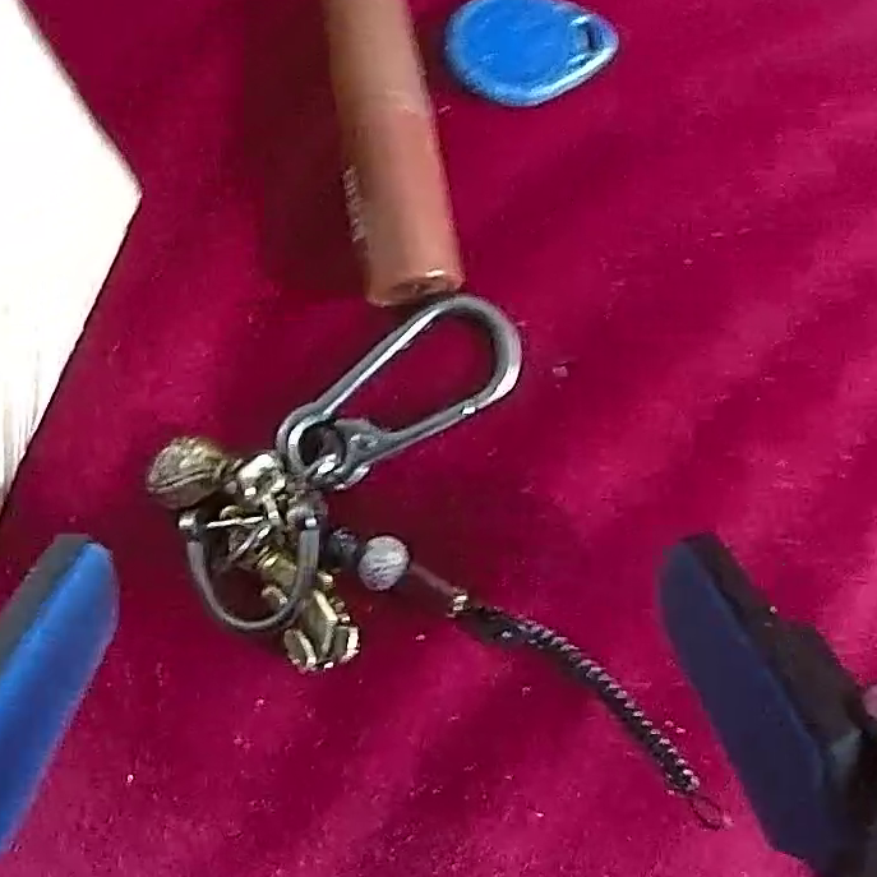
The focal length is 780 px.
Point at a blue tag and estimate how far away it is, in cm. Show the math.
Location: (517, 50)
Opposite edges: (447, 30), (601, 69)
Span in the image = sqrt((601 - 447)^2 + (69 - 30)^2) = 159 px
True span: about 3.2 cm
Distance from the camera = focal length * true span / span in the image = 780 * 3.2 / 159 = 15.7 cm
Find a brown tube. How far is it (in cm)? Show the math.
Location: (396, 188)
Opposite edges: (341, 130), (431, 113)
Span in the image = sqrt((431 - 341)^2 + (130 - 113)^2) = 92 px
True span: about 1.7 cm
Distance from the camera = focal length * true span / span in the image = 780 * 1.7 / 92 = 14.4 cm
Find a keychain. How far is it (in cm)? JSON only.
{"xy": [254, 516], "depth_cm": 12.4}
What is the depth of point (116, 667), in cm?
12.4
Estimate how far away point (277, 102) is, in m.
0.15
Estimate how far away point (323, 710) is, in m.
0.12
